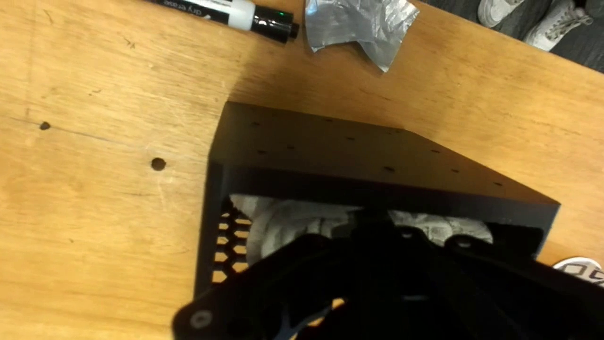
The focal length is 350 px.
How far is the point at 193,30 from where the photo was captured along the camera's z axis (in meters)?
0.213

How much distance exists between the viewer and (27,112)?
213mm

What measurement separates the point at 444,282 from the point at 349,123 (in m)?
0.162

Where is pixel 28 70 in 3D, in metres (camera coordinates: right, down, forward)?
(-0.163, -0.060, 0.206)

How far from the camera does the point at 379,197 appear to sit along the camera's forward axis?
0.406 feet

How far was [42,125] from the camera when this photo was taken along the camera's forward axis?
217mm

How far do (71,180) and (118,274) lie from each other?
0.078 m

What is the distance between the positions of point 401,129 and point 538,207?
0.132 metres

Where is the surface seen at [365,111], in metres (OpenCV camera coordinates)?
(0.045, -0.043, 0.248)

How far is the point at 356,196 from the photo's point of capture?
122mm

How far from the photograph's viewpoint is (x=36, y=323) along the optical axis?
261mm

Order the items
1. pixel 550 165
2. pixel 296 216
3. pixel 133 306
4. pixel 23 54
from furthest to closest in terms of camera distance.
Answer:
pixel 550 165 → pixel 133 306 → pixel 23 54 → pixel 296 216

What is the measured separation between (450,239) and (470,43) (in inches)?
7.04

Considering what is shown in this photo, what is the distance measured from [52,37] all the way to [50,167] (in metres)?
0.081

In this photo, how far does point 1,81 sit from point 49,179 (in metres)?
0.064

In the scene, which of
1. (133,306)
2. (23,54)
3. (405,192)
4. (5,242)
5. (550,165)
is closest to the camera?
(405,192)

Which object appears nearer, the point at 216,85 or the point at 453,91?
the point at 216,85

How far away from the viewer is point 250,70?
0.741 feet

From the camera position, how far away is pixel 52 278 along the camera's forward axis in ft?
0.824

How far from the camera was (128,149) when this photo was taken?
0.230m

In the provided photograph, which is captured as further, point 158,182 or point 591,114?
point 591,114

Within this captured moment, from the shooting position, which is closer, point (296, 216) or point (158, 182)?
point (296, 216)

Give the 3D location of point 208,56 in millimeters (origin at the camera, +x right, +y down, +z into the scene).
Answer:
(-60, -73, 219)
